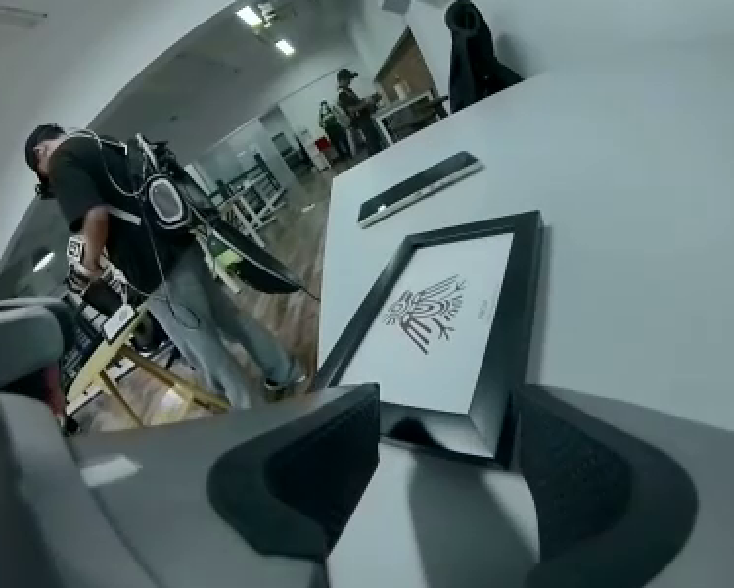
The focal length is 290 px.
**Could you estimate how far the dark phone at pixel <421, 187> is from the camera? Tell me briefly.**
Around 311 mm.

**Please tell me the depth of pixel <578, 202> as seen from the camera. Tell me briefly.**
About 155 mm.

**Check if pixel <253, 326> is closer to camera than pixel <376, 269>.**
No.

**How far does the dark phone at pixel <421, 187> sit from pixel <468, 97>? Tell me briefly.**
Around 1276 mm, point to point.

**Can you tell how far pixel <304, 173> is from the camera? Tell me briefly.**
Roughly 5546 mm from the viewpoint.

